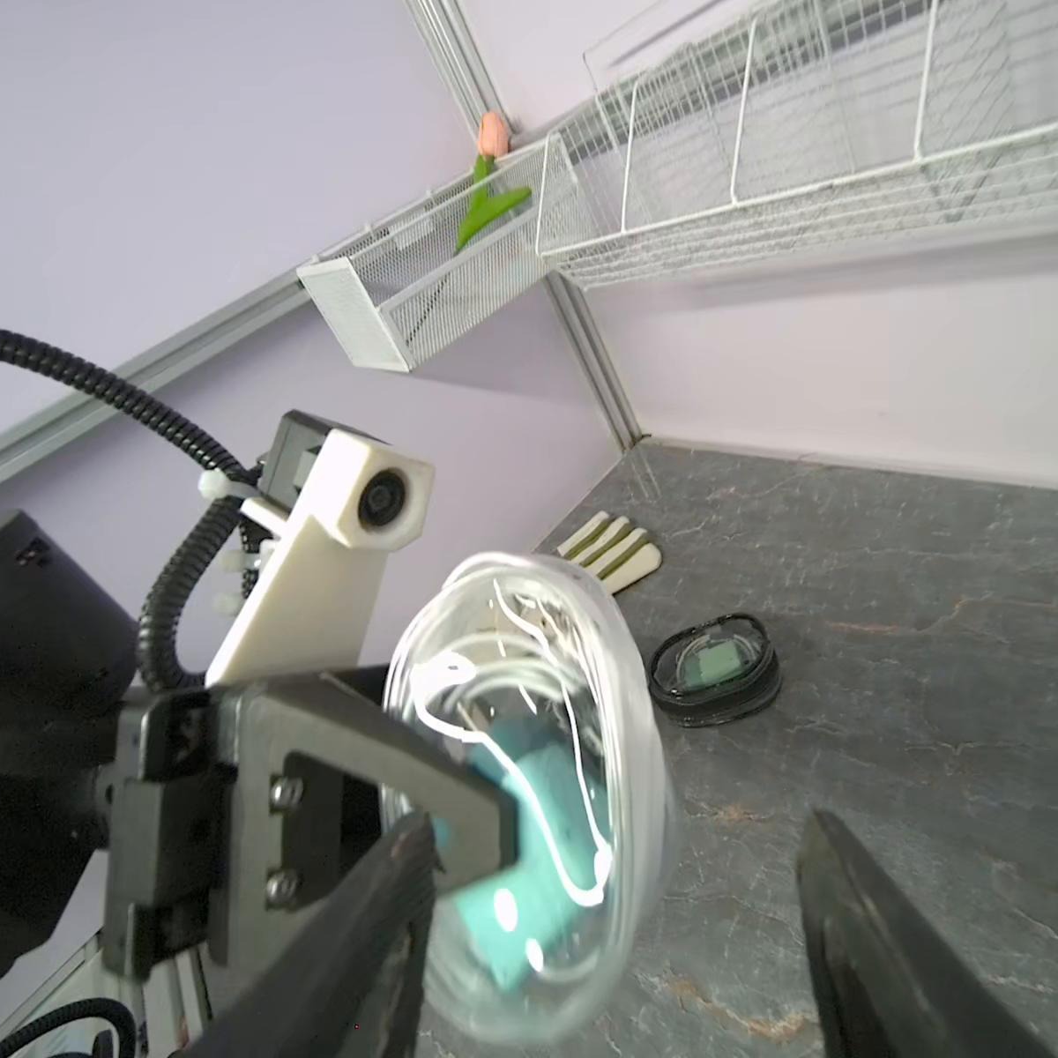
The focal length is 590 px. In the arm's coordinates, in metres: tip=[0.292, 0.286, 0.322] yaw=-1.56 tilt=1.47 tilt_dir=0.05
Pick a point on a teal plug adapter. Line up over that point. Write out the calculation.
Teal plug adapter: at (539, 852)
Spot straight below the gripper: below the image
Gap right in the image ≈ -0.031 m
Gap up in the image ≈ 0.020 m
Image right, in the arm's axes = (cos(yaw), sin(yaw)) = (cos(-1.56), sin(-1.56)) = (0.011, -1.000)
Image up, in the arm's axes = (-sin(yaw), cos(yaw)) = (1.000, 0.011)
Move = gap right · image right + gap up · image up = -0.031 · (0.011, -1.000) + 0.020 · (1.000, 0.011) = (0.020, 0.031) m
Target = tip + move = (0.292, 0.286) + (0.020, 0.031) = (0.312, 0.317) m
Distance to move = √(0.020² + 0.031²) = 0.037 m
Lined up already (within 0.02 m)? 0.037 ≥ 0.02, so no
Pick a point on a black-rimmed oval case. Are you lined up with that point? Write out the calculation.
Black-rimmed oval case: at (718, 668)
Spot straight below the gripper: below the image
Gap right in the image ≈ -0.029 m
Gap up in the image ≈ 0.280 m
Image right, in the arm's axes = (cos(yaw), sin(yaw)) = (cos(-1.56), sin(-1.56)) = (0.011, -1.000)
Image up, in the arm's axes = (-sin(yaw), cos(yaw)) = (1.000, 0.011)
Move = gap right · image right + gap up · image up = -0.029 · (0.011, -1.000) + 0.280 · (1.000, 0.011) = (0.280, 0.032) m
Target = tip + move = (0.292, 0.286) + (0.280, 0.032) = (0.572, 0.318) m
Distance to move = √(0.280² + 0.032²) = 0.282 m
Lined up (within 0.02 m)? 0.282 ≥ 0.02, so no
